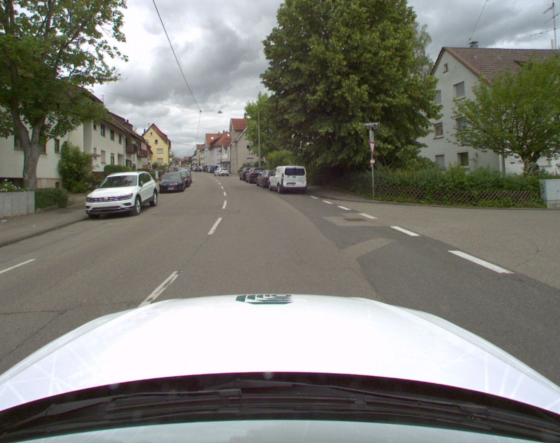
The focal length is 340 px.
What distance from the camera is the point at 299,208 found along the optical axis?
47.3ft

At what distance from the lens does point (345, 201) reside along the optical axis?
60.5ft

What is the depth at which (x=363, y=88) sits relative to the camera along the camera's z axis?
1777cm

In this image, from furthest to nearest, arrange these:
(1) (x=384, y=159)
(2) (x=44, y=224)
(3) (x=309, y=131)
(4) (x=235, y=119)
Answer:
(4) (x=235, y=119) > (1) (x=384, y=159) > (3) (x=309, y=131) > (2) (x=44, y=224)

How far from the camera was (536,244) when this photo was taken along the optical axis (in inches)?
295

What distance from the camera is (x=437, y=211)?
13.7 metres

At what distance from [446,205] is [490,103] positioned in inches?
264

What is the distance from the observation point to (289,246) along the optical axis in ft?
22.7

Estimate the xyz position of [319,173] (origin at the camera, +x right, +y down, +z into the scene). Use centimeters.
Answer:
(310, -378, 2689)

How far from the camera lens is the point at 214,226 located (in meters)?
9.43

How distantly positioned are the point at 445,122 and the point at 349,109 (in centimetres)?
1417

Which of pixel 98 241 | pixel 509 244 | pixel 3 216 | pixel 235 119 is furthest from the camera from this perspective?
pixel 235 119

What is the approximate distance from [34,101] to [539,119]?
23.3 metres

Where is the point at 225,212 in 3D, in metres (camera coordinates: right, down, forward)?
(-2.03, -0.35, 12.58)

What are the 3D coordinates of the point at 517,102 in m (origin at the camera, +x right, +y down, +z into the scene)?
(12.50, -6.23, 18.04)

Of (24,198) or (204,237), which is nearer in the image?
(204,237)

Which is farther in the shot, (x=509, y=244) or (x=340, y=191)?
(x=340, y=191)

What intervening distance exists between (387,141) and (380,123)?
2136 mm

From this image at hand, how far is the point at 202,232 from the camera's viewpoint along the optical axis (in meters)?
8.45

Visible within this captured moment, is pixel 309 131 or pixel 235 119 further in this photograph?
pixel 235 119

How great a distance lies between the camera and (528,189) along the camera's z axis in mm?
17300

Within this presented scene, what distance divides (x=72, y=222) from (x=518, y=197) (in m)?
19.7

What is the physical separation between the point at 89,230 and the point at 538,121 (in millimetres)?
20885
